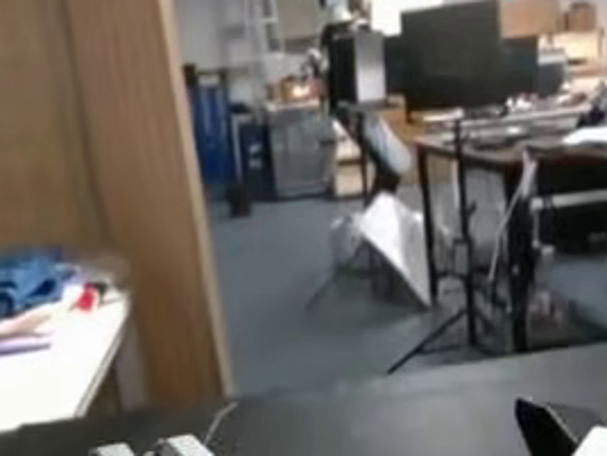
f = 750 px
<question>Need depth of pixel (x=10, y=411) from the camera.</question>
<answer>Looking through the camera, pixel (x=10, y=411) is about 0.75 m away.</answer>
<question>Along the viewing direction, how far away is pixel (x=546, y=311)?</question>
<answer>From where the picture was taken, pixel (x=546, y=311) is about 3.01 m away.</answer>
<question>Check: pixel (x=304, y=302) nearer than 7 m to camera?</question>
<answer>yes</answer>
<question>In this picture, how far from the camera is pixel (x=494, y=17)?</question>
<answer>The distance between the lens and pixel (x=494, y=17) is 2.20 m.</answer>
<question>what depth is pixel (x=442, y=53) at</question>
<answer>The estimated depth of pixel (x=442, y=53) from the camera is 2.29 m.</answer>
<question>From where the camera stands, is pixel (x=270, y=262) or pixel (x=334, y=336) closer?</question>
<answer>Weighing pixel (x=270, y=262) against pixel (x=334, y=336) for camera distance, the nearer is pixel (x=334, y=336).</answer>
